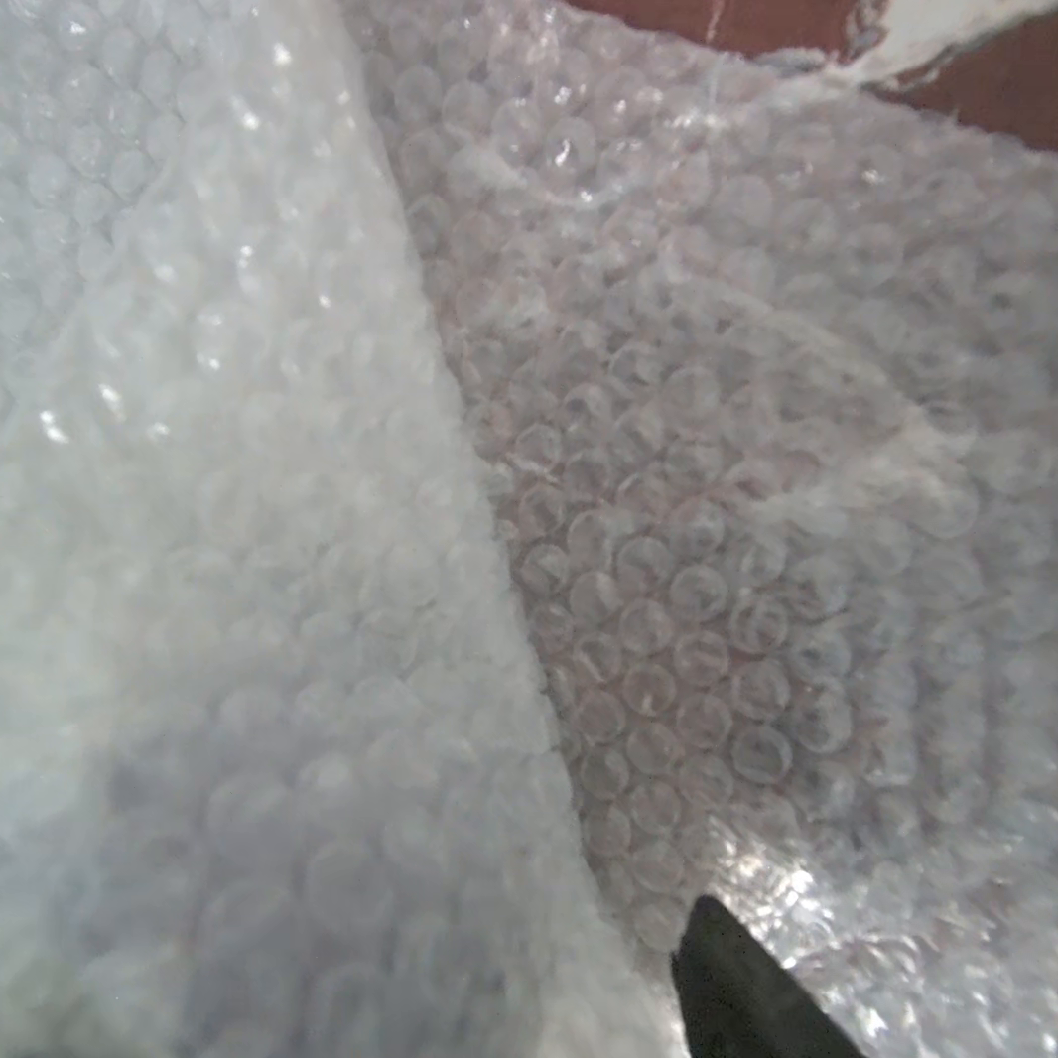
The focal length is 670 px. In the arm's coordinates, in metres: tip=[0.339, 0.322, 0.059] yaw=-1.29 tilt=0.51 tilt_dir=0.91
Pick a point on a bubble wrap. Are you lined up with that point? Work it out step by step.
Bubble wrap: at (935, 433)
Where the gripper would land: (503, 805)
Offset right in the image ≈ 0.071 m
Offset up in the image ≈ 0.068 m
Image right, in the arm's axes = (cos(yaw), sin(yaw)) = (cos(-1.29), sin(-1.29)) = (0.277, -0.961)
Image up, in the arm's axes = (-sin(yaw), cos(yaw)) = (0.961, 0.277)
Move = offset right × image right + offset up × image up = 0.071 × (0.277, -0.961) + 0.068 × (0.961, 0.277) = (0.085, -0.049) m
New position = tip + move = (0.339, 0.322) + (0.085, -0.049) = (0.424, 0.273) m
Distance to move = √(0.085² + (-0.049)²) = 0.098 m
Lined up (within 0.02 m)? 0.098 ≥ 0.02, so no
